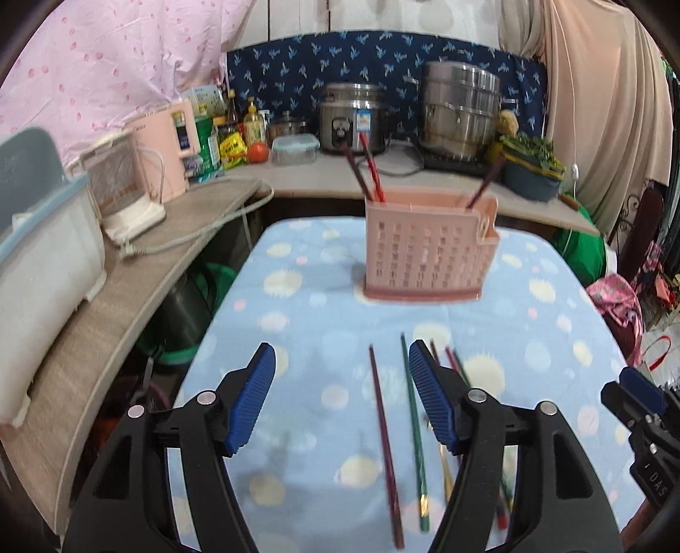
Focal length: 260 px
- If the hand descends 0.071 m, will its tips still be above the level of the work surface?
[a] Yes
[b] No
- [a]
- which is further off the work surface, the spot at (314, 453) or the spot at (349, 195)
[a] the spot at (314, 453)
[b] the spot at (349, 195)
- [b]
